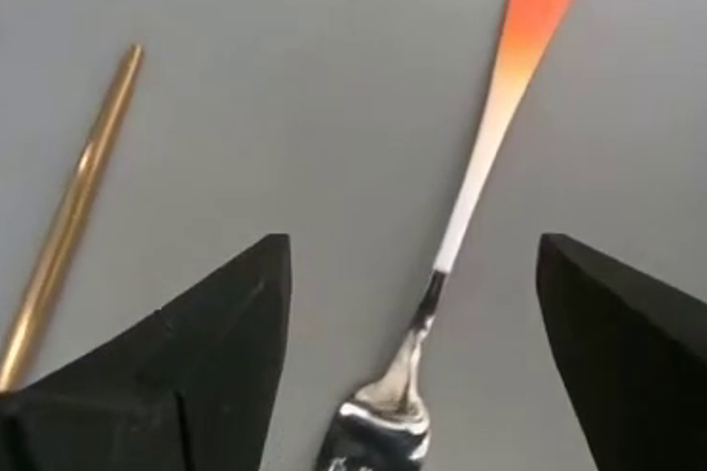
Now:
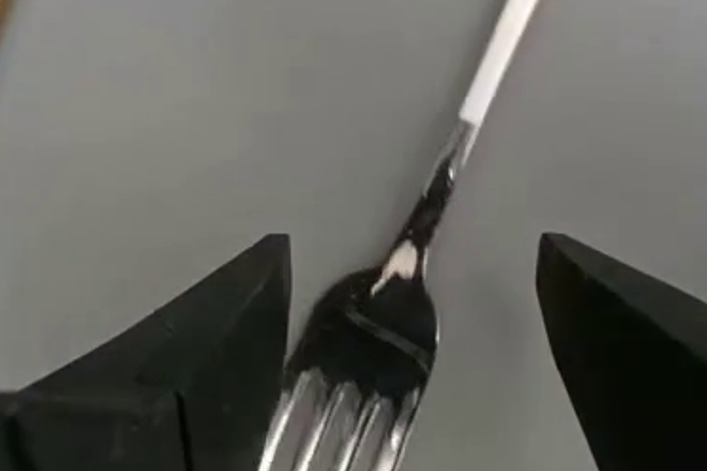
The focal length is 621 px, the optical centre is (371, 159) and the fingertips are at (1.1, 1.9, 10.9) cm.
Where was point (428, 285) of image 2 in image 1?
[419, 388]
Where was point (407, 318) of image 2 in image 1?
[404, 413]
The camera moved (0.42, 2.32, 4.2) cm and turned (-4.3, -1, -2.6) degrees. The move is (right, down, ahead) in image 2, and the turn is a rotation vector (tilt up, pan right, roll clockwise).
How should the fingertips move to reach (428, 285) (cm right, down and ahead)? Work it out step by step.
Match in image 1: (419, 388)
Lens distortion: small
With the camera's turn undone = (419, 388) rotated by (4.3, 1, 2.6) degrees = (419, 339)
Shift in y = 339 - 285 = 54 px
Pixels from centre = 339 - 159 = 180 px
Depth = (focal length · move down - pixels from centre · move ahead) / shift = (621 · 2.32 - 180 · 4.2) / 54 = (1440.72 - 756) / 54 = 684.72 / 54 = 12.7 cm
Right of the camera = (x - centre x) · depth / focal length = (428 - 371) · 12.7 / 621 = 1.2 cm
Down from the camera = (y - centre y) · depth / focal length = (285 - 159) · 12.7 / 621 = 2.6 cm
From the fingertips = (right, down, depth) - fingertips = (1.2, 2.6, 12.7) - (1.1, 1.9, 10.9) = (0.1, 0.7, 1.8) cm
Between the fingers? maybe
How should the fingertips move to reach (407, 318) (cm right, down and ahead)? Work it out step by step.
Match in image 1: (404, 413)
Lens distortion: small
With the camera's turn undone = (404, 413) rotated by (4.3, 1, 2.6) degrees = (404, 362)
Shift in y = 362 - 318 = 44 px
Pixels from centre = 362 - 159 = 203 px
Depth = (focal length · move down - pixels from centre · move ahead) / shift = (621 · 2.32 - 203 · 4.2) / 44 = (1440.72 - 852.6) / 44 = 588.12 / 44 = 13.4 cm
Right of the camera = (x - centre x) · depth / focal length = (407 - 371) · 13.4 / 621 = 0.8 cm
Down from the camera = (y - centre y) · depth / focal length = (318 - 159) · 13.4 / 621 = 3.4 cm
From the fingertips = (right, down, depth) - fingertips = (0.8, 3.4, 13.4) - (1.1, 1.9, 10.9) = (-0.3, 1.5, 2.5) cm
Between the fingers? no
